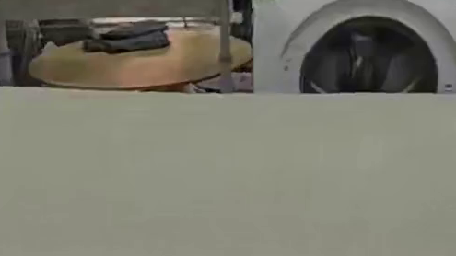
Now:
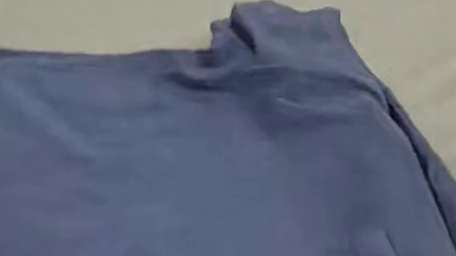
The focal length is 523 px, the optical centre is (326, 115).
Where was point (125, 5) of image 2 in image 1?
[190, 220]
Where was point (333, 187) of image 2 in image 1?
out of view
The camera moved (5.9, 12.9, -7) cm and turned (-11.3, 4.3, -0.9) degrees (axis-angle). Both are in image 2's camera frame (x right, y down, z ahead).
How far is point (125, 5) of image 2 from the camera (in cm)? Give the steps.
Match in image 1: (190, 220)
Lens distortion: too large to triangulate
Depth ≈ 56.5 cm
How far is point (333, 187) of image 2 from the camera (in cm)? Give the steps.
Match in image 1: out of view, so can't triangulate
Depth ≈ 30.5 cm
